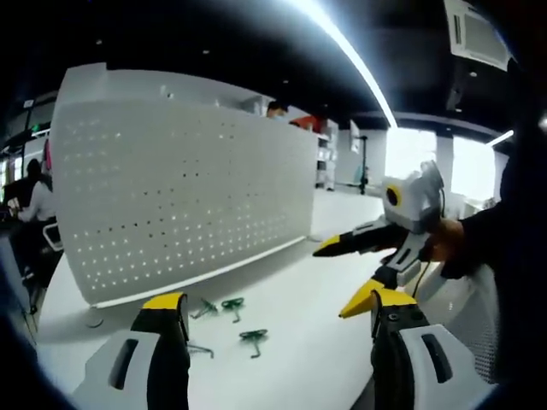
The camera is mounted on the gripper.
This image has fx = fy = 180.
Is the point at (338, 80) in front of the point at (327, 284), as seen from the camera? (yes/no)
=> No.
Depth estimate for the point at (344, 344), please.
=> Approx. 20.9 centimeters.
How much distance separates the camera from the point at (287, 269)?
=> Approx. 43.7 centimeters.
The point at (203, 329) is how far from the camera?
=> Approx. 23.0 centimeters.
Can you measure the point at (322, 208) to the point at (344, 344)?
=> Approx. 95.6 centimeters.
